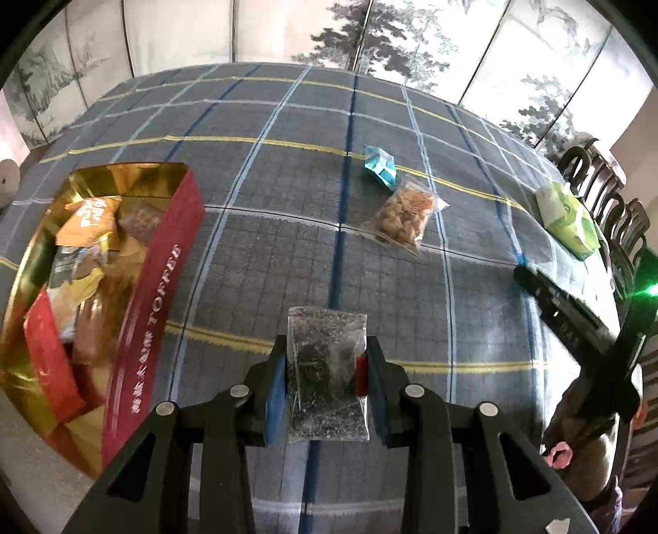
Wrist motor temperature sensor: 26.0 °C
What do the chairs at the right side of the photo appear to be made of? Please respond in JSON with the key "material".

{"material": "wood"}

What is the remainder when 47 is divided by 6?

The remainder is 5.

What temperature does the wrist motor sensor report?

The wrist motor sensor reports a temperature of 26.0 °C.

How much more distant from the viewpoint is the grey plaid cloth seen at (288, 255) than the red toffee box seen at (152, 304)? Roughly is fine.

About 0.06 meters

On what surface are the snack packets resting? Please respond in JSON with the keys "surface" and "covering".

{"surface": "table", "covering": "checked tablecloth"}

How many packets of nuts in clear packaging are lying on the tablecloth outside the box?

One packet

